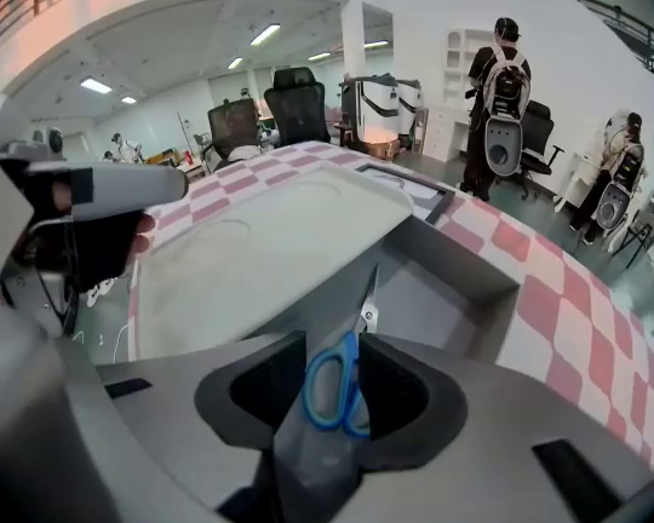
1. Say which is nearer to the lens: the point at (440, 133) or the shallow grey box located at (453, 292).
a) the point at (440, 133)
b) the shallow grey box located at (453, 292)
b
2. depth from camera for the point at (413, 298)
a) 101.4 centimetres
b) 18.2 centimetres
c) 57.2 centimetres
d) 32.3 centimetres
b
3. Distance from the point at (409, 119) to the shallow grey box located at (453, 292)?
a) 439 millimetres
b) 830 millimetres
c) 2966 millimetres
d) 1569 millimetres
c
